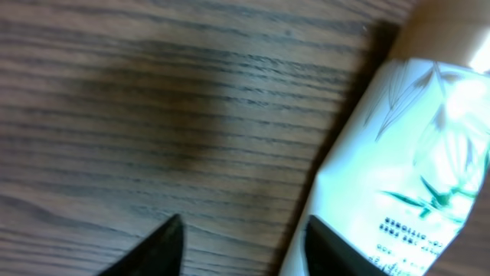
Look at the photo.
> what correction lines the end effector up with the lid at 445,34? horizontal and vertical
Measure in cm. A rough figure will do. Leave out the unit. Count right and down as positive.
[+8, -7]
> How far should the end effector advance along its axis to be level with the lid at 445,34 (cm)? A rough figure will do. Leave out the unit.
4
